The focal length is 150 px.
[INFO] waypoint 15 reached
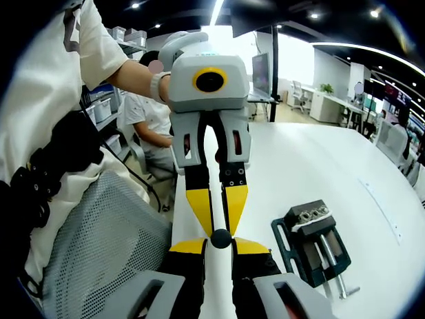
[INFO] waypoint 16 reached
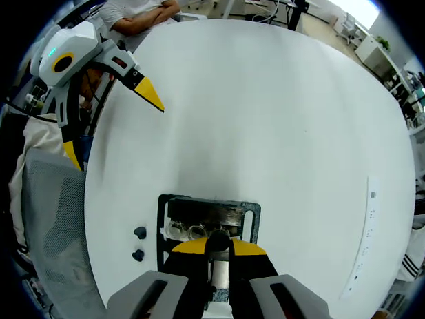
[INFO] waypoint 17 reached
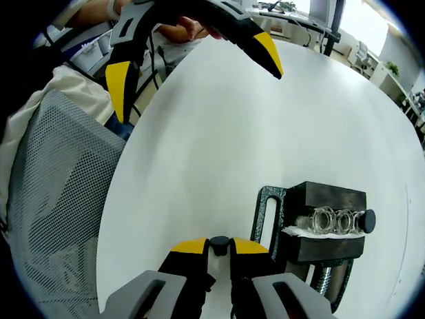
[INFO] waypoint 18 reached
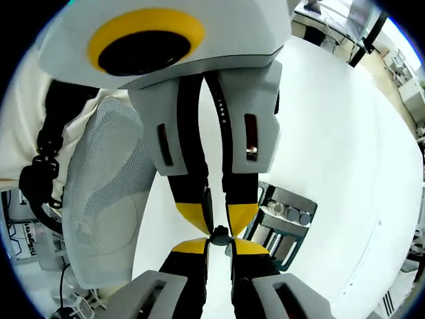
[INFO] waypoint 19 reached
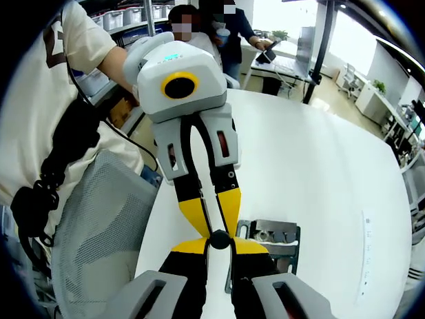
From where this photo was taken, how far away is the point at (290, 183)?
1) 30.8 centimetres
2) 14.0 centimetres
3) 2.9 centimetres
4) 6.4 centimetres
1
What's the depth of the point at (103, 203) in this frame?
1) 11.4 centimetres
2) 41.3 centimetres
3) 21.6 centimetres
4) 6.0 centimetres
3
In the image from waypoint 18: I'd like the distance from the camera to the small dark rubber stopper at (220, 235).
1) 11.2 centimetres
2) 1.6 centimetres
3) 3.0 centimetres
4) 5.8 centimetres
1
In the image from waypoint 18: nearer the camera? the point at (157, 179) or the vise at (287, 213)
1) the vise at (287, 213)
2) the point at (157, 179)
1
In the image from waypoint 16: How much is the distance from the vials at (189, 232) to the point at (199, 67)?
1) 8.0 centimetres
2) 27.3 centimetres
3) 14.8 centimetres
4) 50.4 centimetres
2
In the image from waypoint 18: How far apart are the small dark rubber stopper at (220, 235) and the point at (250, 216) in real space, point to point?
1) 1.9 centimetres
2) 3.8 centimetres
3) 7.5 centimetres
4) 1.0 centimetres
2
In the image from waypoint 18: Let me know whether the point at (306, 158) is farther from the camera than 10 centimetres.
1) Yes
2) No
1
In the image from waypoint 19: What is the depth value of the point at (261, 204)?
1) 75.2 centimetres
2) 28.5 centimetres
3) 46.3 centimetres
2
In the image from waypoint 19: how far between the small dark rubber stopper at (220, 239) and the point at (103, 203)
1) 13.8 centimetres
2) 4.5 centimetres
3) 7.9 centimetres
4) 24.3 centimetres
4
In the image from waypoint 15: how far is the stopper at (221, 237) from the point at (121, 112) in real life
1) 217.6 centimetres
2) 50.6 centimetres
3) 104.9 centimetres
3
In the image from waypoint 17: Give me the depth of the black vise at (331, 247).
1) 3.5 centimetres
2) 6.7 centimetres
2
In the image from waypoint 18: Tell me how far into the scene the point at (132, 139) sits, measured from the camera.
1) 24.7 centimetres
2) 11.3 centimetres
1
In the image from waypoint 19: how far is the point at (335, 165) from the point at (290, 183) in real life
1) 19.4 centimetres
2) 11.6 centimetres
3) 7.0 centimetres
1
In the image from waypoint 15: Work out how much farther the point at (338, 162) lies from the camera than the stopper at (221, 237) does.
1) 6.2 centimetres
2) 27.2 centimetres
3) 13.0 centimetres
2
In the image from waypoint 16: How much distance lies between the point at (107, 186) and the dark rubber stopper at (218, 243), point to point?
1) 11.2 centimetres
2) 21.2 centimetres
2
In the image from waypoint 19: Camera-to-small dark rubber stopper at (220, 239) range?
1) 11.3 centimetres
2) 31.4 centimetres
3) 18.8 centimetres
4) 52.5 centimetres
1
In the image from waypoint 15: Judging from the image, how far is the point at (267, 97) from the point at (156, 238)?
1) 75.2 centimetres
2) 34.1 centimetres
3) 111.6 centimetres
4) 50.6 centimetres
1
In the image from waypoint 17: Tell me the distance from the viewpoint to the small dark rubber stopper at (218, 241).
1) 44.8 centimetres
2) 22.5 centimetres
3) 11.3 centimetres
3
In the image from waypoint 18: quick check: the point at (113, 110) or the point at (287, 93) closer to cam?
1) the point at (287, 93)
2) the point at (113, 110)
2
